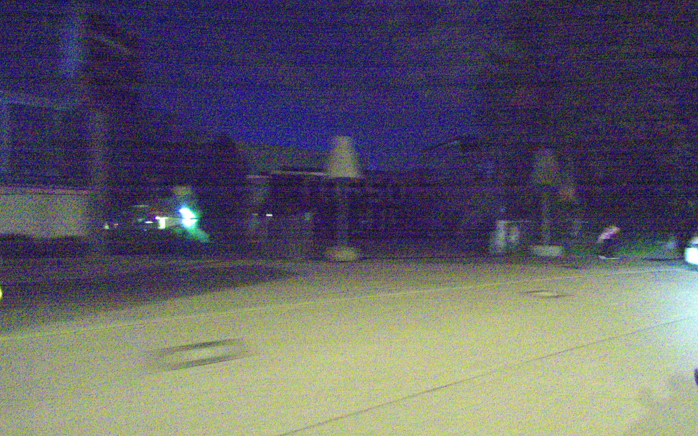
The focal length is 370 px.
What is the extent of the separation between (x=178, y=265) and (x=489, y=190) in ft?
79.8

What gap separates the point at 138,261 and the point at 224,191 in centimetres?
2774

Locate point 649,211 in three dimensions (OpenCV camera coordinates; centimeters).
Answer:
(1705, -38, 2072)

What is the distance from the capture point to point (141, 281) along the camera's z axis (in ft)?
31.6

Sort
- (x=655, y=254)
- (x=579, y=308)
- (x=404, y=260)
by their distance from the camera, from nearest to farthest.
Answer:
(x=579, y=308), (x=404, y=260), (x=655, y=254)

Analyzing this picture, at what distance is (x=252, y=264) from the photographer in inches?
522

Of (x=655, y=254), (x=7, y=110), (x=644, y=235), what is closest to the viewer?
(x=655, y=254)

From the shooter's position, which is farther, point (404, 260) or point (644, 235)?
point (644, 235)

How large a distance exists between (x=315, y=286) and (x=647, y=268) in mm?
12637

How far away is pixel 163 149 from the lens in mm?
19268

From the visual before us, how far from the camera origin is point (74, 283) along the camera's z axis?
30.6ft

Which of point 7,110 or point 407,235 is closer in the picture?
point 407,235

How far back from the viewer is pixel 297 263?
13997 mm

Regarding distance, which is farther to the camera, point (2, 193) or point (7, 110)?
point (7, 110)

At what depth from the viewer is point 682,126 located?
68.5 ft

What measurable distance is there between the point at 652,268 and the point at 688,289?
548 cm

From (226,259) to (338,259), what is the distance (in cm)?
458

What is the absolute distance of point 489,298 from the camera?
7509 mm

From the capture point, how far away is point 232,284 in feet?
29.2

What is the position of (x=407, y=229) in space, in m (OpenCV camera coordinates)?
(7.38, 1.35, 46.45)

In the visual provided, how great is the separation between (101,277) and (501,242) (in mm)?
17298

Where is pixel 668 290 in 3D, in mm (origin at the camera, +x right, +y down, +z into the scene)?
(7739, 1684, 8815)

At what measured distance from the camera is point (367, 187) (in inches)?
1804
